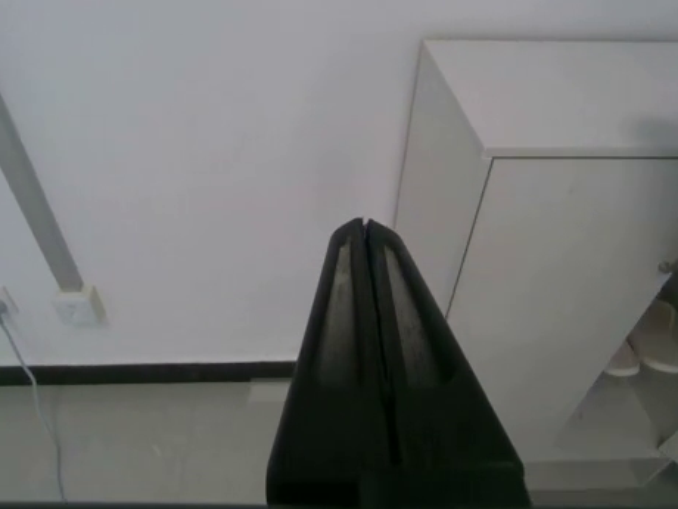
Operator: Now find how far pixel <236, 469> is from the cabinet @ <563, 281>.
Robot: About 29.1 inches.
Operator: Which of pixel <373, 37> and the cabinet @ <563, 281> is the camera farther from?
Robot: My answer is pixel <373, 37>.
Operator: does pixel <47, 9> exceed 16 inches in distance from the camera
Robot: yep
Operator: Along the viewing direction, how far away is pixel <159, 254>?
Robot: Roughly 32.3 inches.
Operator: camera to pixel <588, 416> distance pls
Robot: Pixel <588, 416> sits about 36.8 inches away.
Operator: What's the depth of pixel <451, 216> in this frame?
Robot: The depth is 19.5 inches.
